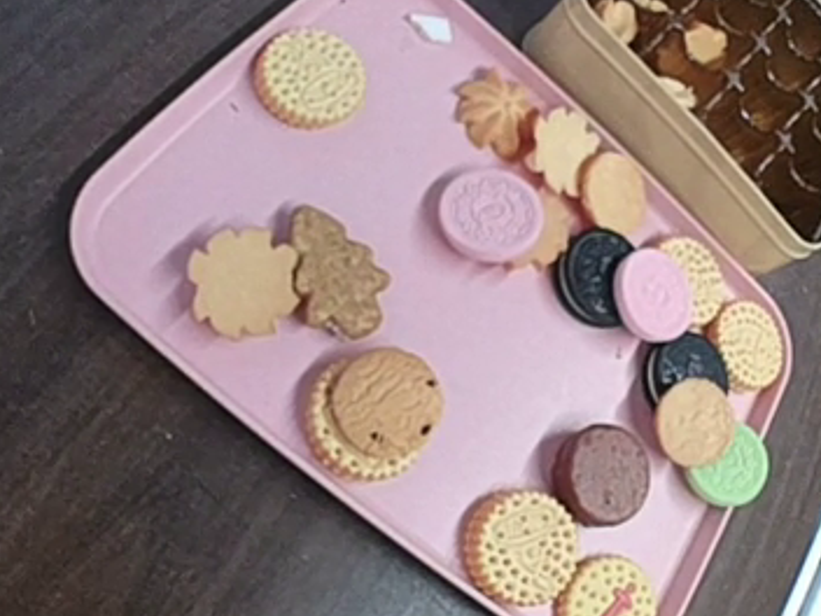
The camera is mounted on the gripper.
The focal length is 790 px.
[request] If a detector's box slid from the tan swirl cookie at pixel column 339, row 278 onto the black cookie at pixel column 586, row 267 by mistake, did it slide right or left?
(A) left (B) right
[reply] (B) right
[request] If the items were listed from top to bottom as they appear in the image, would the ruffled tan cookie at pixel column 565, row 143 come before the black cookie at pixel column 586, row 267?
(A) yes (B) no
[reply] (A) yes
[request] If image x increased to the left instead, would the x of the tan swirl cookie at pixel column 339, row 278 minus the x of the black cookie at pixel column 586, row 267 be positive or negative?
(A) positive (B) negative
[reply] (A) positive
[request] After exchanging the two side halves of this picture, would the right half contain the ruffled tan cookie at pixel column 565, row 143?
(A) yes (B) no
[reply] (B) no
